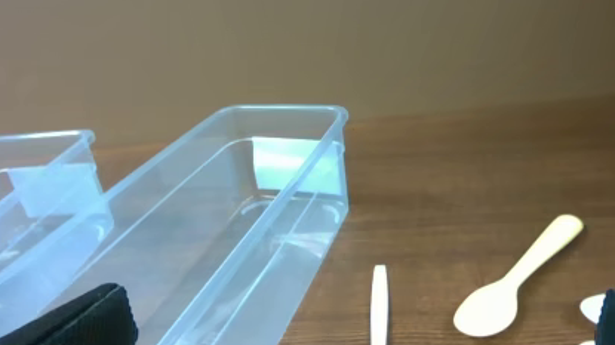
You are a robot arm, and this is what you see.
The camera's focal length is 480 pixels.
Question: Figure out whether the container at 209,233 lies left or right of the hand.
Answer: left

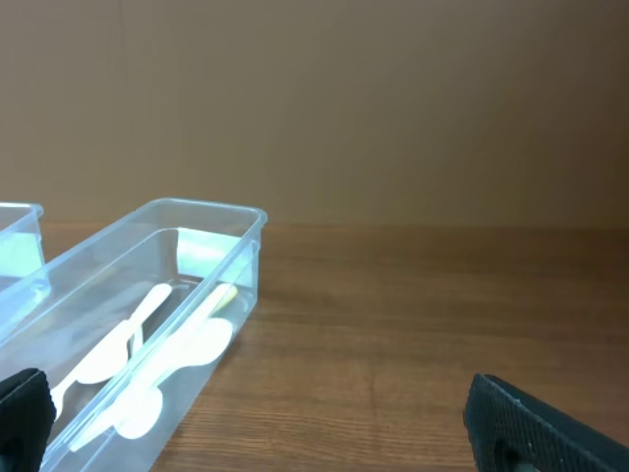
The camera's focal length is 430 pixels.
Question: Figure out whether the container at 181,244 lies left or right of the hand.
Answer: left

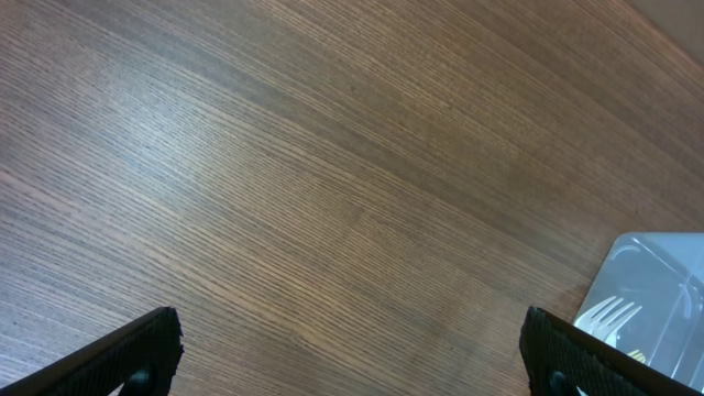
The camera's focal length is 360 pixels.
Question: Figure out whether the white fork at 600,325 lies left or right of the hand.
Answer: right

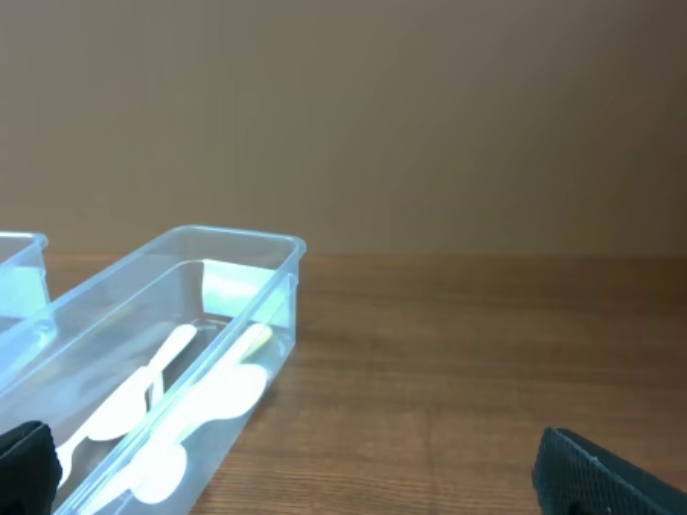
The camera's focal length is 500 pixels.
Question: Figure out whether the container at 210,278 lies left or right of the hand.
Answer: left

